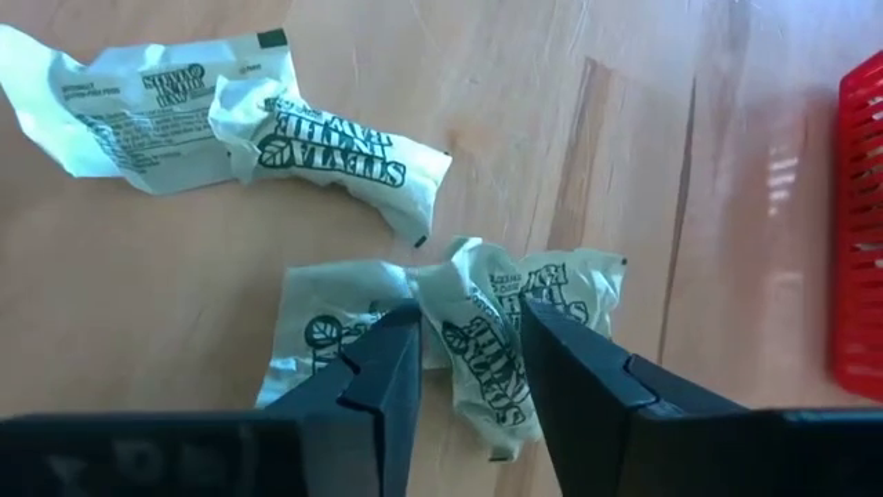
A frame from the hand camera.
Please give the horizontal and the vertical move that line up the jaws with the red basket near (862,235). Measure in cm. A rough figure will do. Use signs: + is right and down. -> +14, +0
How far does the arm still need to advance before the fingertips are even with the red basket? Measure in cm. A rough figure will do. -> 5
